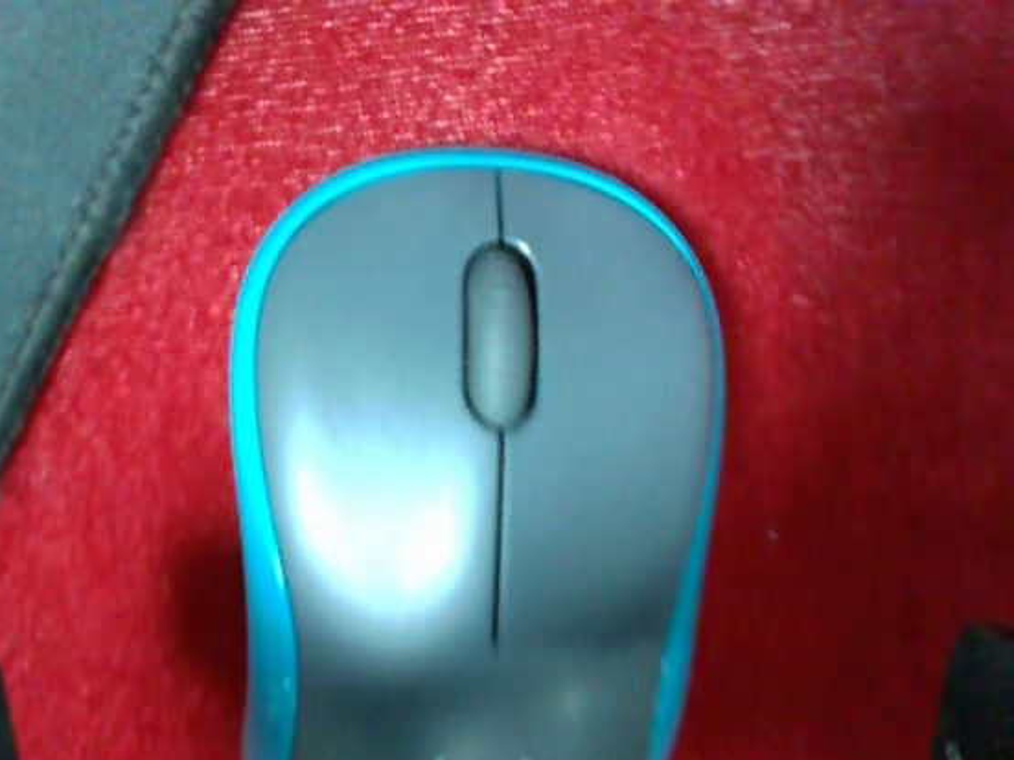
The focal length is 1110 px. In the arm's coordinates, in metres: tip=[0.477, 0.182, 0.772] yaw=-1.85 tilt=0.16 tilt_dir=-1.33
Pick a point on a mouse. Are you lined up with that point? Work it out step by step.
Mouse: at (475, 341)
Going straight down, the gripper lands at: (467, 719)
Error right in the picture ≈ 0.001 m
Error up in the picture ≈ 0.042 m
Picture right, in the arm's axes = (cos(yaw), sin(yaw)) = (cos(-1.85), sin(-1.85)) = (-0.276, -0.961)
Picture up, in the arm's axes = (-sin(yaw), cos(yaw)) = (0.961, -0.276)
Move = error right × picture right + error up × picture up = 0.001 × (-0.276, -0.961) + 0.042 × (0.961, -0.276) = (0.040, -0.013) m
Target = tip + move = (0.477, 0.182) + (0.040, -0.013) = (0.517, 0.169) m
Length of the move = √(0.040² + (-0.013)²) = 0.042 m
Lined up (within 0.02 m)? 0.042 ≥ 0.02, so no
